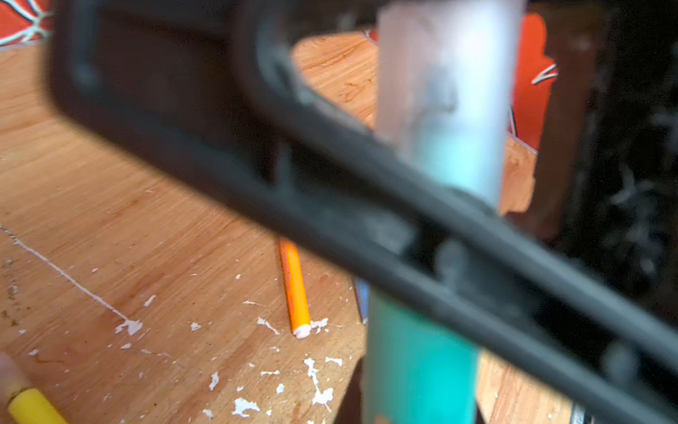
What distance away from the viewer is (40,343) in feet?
1.053

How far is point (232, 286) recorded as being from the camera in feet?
1.203

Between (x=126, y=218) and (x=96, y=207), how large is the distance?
2.9 cm

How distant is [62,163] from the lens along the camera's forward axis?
1.340ft

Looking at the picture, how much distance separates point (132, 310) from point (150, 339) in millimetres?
28

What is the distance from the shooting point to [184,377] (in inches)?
12.65

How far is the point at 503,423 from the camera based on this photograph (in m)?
0.337

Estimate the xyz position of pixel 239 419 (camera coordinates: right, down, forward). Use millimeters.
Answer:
(-69, 140, 311)

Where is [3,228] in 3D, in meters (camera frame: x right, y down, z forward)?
(-0.273, 0.008, 0.363)

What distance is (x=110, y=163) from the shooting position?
41.9 cm

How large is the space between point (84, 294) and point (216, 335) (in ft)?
0.350

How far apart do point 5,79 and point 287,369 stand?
1.397ft

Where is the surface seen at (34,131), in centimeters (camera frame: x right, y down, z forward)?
(-30.2, -8.0, 42.4)

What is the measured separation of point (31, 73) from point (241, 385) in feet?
1.347

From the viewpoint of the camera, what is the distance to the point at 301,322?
0.349 meters

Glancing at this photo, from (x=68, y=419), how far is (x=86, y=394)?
1.4 centimetres

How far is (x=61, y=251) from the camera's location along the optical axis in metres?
0.360

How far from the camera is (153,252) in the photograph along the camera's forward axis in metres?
0.373
